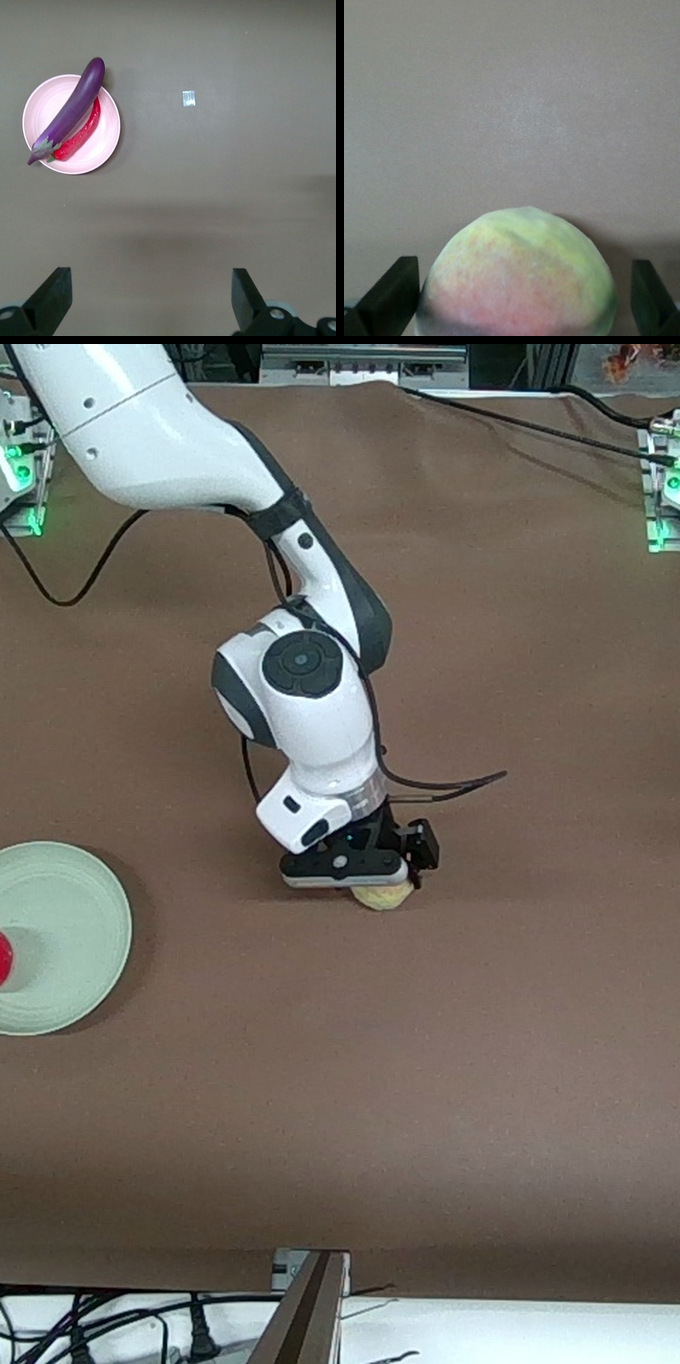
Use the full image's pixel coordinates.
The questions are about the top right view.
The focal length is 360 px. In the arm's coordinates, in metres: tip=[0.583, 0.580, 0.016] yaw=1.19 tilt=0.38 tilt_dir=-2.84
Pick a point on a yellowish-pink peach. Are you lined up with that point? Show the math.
Yellowish-pink peach: pixel (518, 283)
Spot straight below the gripper: (528, 266)
Offset right in the image ≈ 0.010 m, ignoring height (the point only appears left of the landing spot because of the viewpoint)
Offset up in the image ≈ 0.003 m
Image right, in the arm's axes = (cos(yaw), sin(yaw)) = (cos(1.19), sin(1.19)) = (0.372, 0.928)
Image up, in the arm's axes = (-sin(yaw), cos(yaw)) = (-0.928, 0.372)
Move = offset right × image right + offset up × image up = 0.010 × (0.372, 0.928) + 0.003 × (-0.928, 0.372) = (0.001, 0.010) m
Target = tip + move = (0.583, 0.580) + (0.001, 0.010) = (0.584, 0.590) m
Length of the move = √(0.001² + 0.010²) = 0.010 m
Lined up (within 0.02 m)? 0.010 < 0.02, so yes
